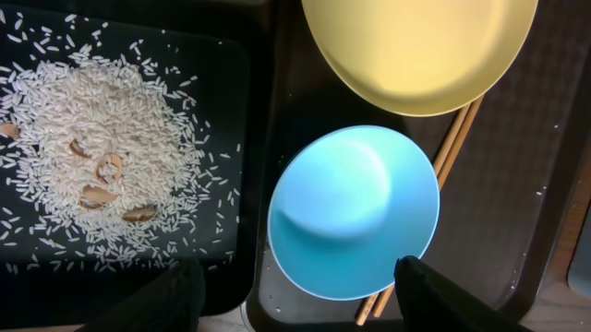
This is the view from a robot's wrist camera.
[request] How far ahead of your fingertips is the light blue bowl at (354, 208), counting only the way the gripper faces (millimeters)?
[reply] 133 mm
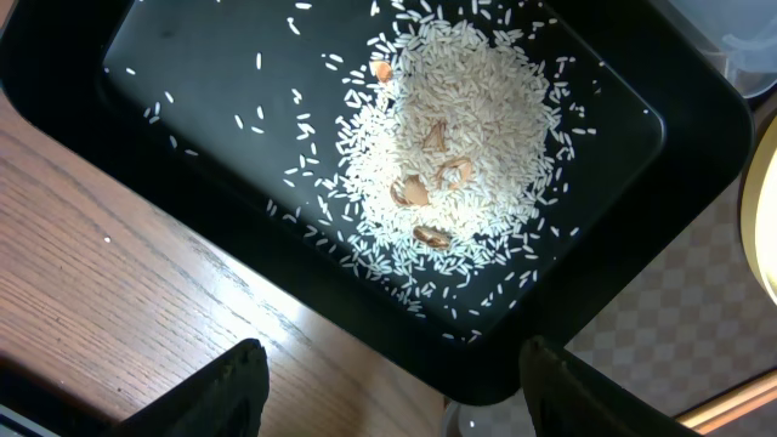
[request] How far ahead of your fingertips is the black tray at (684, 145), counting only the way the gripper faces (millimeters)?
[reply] 121 mm
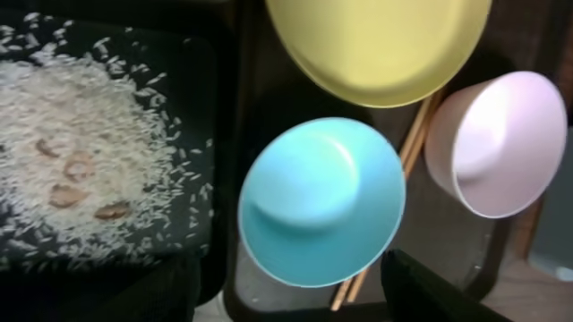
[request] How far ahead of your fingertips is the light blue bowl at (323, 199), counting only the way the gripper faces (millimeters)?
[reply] 135 mm
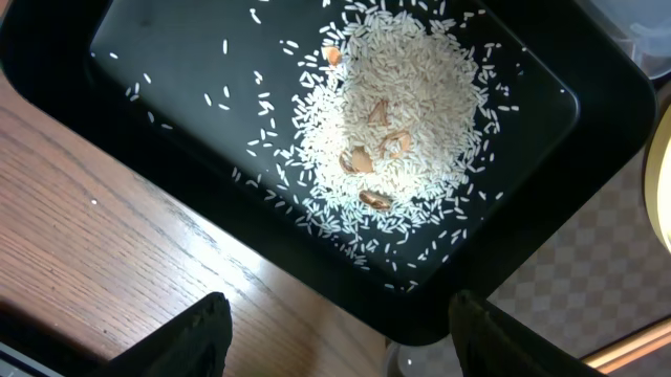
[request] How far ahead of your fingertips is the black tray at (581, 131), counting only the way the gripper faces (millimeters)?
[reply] 124 mm
